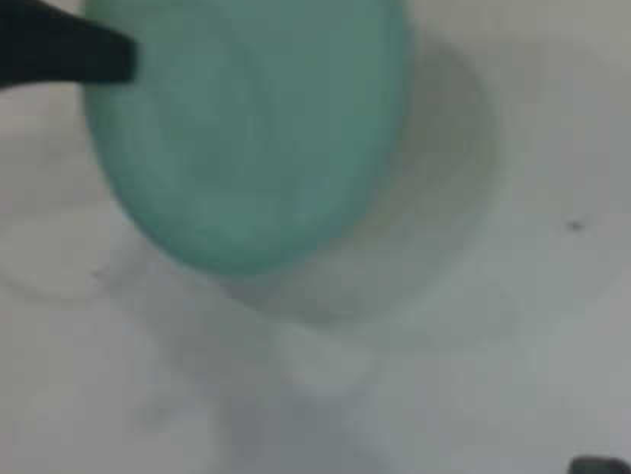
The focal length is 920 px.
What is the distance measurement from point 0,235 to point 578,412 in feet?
1.357

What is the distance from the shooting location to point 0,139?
69.1cm

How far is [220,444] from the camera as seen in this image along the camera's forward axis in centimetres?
49.5

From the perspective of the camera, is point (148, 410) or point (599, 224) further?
point (148, 410)

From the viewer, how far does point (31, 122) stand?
0.684 metres

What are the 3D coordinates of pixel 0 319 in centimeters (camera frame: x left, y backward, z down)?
(20.2, -61.2, 5.4)

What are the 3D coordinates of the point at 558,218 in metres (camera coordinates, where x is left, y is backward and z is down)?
(-0.122, -0.462, -0.009)

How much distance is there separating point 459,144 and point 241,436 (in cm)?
19.8

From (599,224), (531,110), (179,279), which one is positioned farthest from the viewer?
(179,279)

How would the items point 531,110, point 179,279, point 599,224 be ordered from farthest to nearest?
point 179,279 → point 531,110 → point 599,224

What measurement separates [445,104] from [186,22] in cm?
15.4

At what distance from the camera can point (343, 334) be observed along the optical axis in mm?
489

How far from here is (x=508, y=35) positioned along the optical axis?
526mm

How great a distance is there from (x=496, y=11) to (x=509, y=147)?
92 mm

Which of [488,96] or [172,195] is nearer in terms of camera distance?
[172,195]

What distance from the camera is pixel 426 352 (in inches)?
18.22

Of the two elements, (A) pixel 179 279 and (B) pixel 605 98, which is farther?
(A) pixel 179 279

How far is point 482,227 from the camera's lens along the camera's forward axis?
0.479 m

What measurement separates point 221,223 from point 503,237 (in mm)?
143

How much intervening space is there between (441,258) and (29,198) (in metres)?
0.311

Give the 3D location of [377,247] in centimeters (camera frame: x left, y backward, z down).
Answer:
(-3.4, -50.3, 0.6)

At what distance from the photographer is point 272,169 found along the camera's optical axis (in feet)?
1.432

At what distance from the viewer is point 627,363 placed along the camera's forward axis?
1.357 ft
